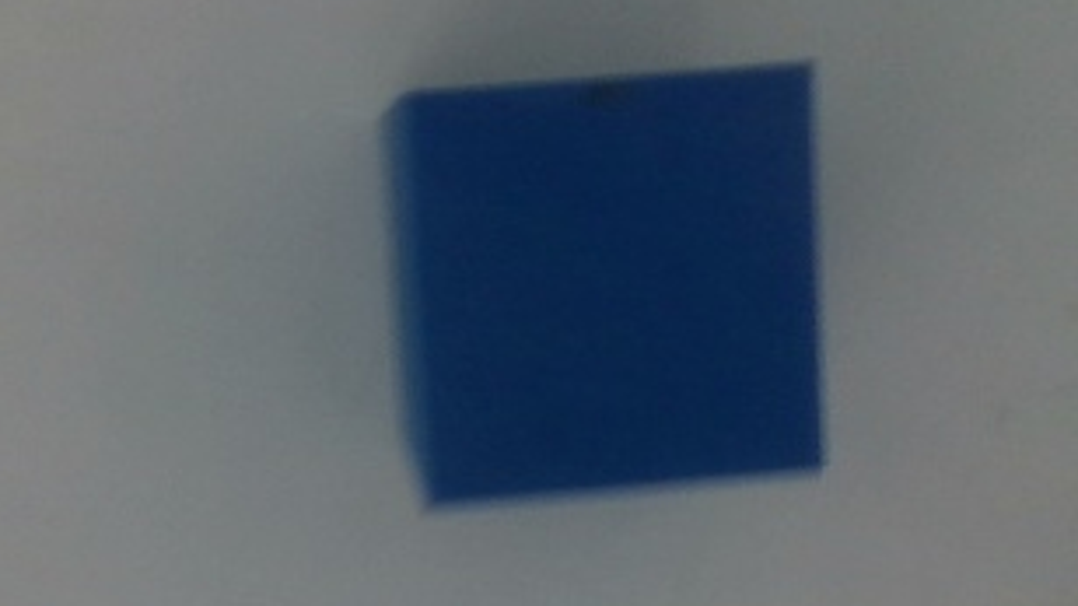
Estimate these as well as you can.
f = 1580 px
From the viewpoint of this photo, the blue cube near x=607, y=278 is 0.192 meters away.
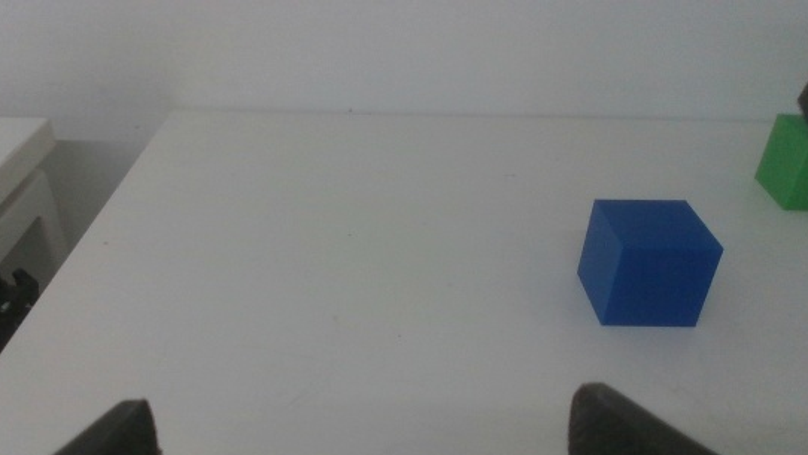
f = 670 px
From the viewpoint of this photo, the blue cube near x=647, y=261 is 0.337 meters away.
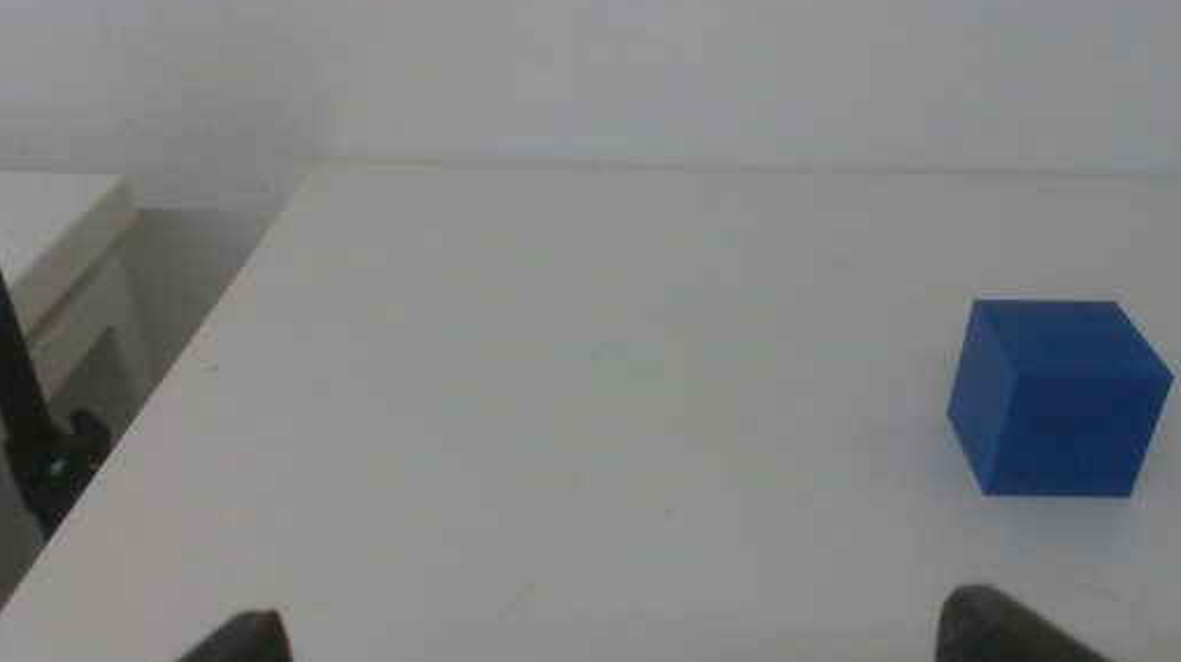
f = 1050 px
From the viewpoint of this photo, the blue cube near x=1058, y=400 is 0.337 meters away.
